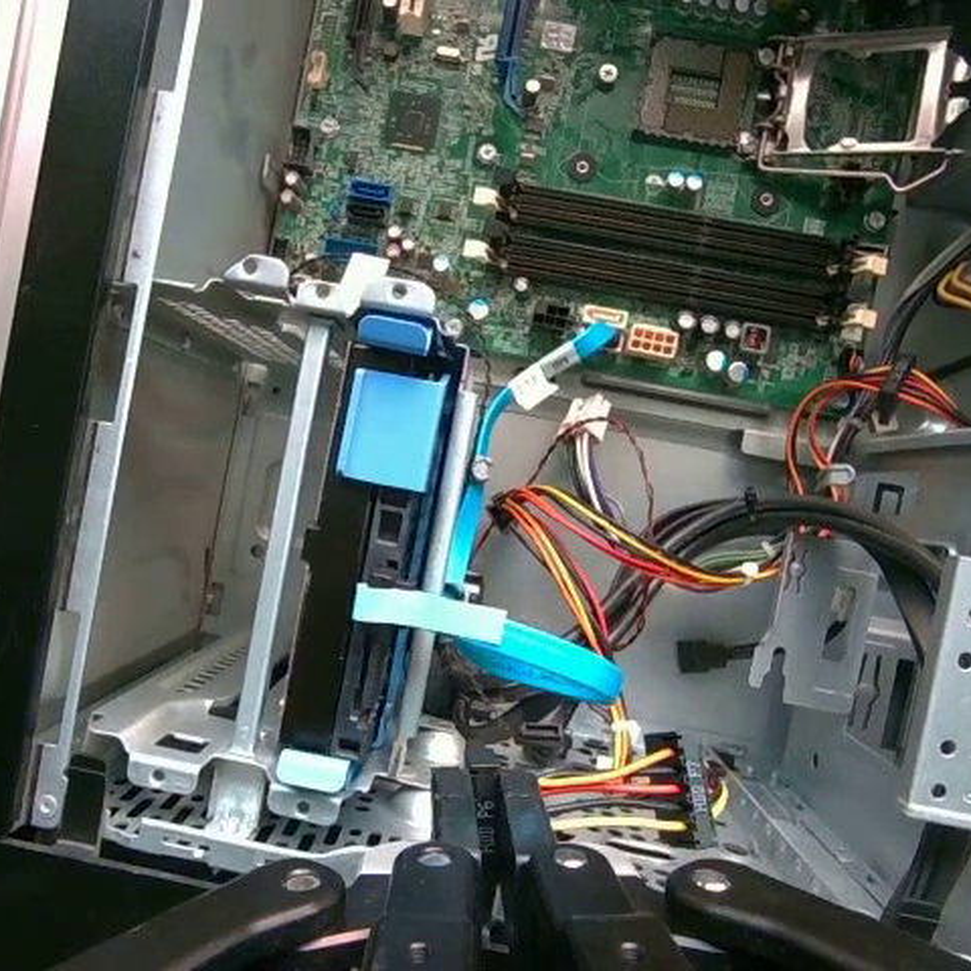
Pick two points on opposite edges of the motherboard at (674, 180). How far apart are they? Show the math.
True size ≈ 24.2 cm
Edges: (297, 116), (892, 217)
Size in the image = √((892 - 297)² + (217 - 116)²) = 604 px
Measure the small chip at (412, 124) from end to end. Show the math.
True size ≈ 2.3 cm
Edges: (409, 150), (416, 94)
Size in the image = √((416 - 409)² + (150 - 94)²) = 56 px
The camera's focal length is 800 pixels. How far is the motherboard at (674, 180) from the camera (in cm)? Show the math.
Depth = focal length × true size / size in the image = 800 × 24.2 / 604 = 32.1 cm
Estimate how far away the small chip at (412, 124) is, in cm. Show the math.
Depth = focal length × true size / size in the image = 800 × 2.3 / 56 = 32.9 cm
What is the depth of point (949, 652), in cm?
17.7
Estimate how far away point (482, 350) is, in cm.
32.7
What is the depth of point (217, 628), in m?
0.345
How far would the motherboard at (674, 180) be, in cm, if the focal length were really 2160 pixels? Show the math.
Depth = focal length × true size / size in the image = 2160 × 24.2 / 604 = 86.5 cm
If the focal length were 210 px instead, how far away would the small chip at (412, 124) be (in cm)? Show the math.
Depth = focal length × true size / size in the image = 210 × 2.3 / 56 = 8.6 cm
